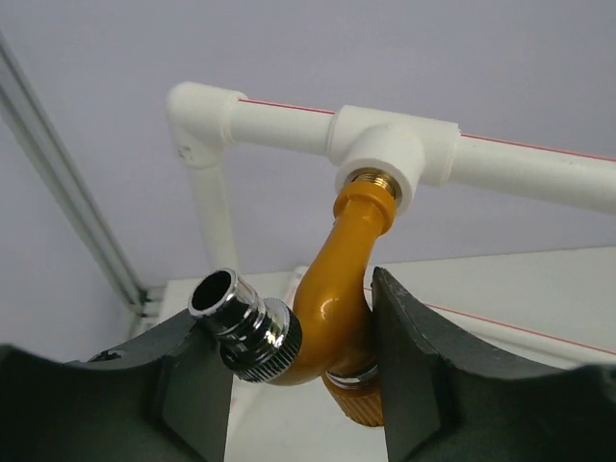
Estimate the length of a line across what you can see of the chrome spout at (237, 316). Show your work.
Physical span ≈ 3.5 cm
Edges: (202, 281), (288, 367)
Apparent span = √((288 - 202)² + (367 - 281)²) = 122 px
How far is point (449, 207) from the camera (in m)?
0.57
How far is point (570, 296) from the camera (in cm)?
56.0
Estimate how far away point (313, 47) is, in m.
0.40
